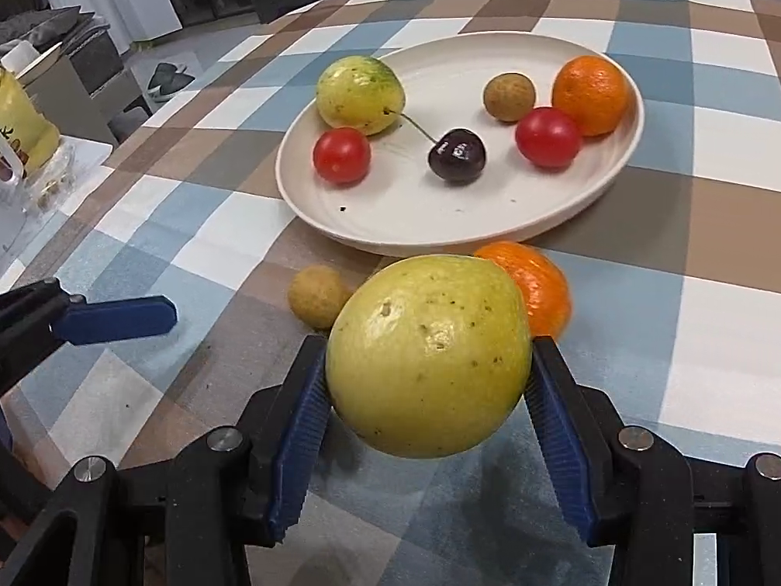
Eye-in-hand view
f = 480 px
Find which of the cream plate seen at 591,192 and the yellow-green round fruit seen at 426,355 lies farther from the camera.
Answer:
the cream plate
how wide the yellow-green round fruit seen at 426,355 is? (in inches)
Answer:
1.8 inches
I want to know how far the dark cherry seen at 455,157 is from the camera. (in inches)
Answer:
8.6 inches
